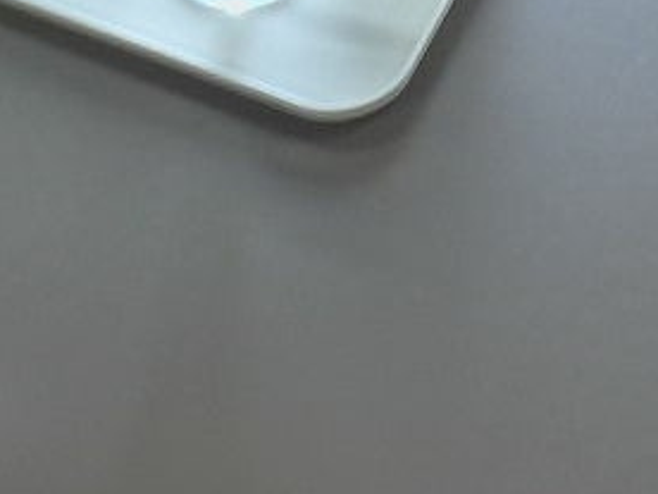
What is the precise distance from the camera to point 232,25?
477 mm

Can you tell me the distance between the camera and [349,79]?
0.464 metres

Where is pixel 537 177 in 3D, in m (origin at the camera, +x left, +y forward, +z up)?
(-0.084, 0.444, 0.028)

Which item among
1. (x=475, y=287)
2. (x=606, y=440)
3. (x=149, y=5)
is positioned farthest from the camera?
(x=149, y=5)

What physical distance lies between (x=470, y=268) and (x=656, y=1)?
0.156 m

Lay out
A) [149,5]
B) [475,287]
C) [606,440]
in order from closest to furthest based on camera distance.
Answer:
[606,440] < [475,287] < [149,5]

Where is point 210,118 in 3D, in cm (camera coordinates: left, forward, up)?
(4.6, 45.8, 5.0)

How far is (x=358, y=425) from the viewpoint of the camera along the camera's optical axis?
0.399 metres

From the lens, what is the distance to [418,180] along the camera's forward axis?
44.4cm

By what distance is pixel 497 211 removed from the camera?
1.433 ft

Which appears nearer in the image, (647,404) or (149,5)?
(647,404)

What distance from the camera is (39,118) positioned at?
18.03 inches

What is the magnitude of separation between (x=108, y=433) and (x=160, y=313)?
4.8 centimetres

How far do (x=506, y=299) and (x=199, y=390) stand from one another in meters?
0.119

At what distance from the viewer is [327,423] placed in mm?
400

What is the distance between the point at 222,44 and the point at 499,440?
199mm

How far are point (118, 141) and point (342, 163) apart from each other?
8.7 centimetres

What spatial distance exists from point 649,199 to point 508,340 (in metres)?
0.086

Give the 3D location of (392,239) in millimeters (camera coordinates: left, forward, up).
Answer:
(-25, 433, 3)

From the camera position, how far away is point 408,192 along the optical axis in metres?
0.442

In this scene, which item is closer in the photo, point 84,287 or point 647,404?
point 647,404

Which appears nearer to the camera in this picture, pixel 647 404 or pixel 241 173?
pixel 647 404

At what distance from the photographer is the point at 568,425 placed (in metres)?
0.397
